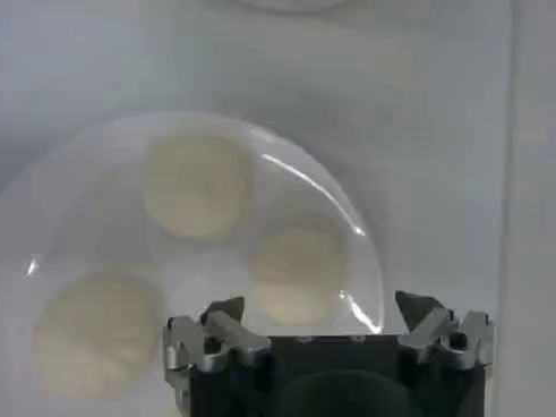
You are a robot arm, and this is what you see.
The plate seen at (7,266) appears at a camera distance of 274 millimetres.
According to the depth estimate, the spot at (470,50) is 386 millimetres from the camera.
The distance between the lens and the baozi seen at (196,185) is 307 millimetres.
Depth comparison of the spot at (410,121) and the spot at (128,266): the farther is the spot at (410,121).
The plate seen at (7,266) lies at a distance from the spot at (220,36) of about 248 millimetres.
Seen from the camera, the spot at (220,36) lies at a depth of 335 millimetres.
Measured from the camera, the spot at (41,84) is 303 millimetres away.
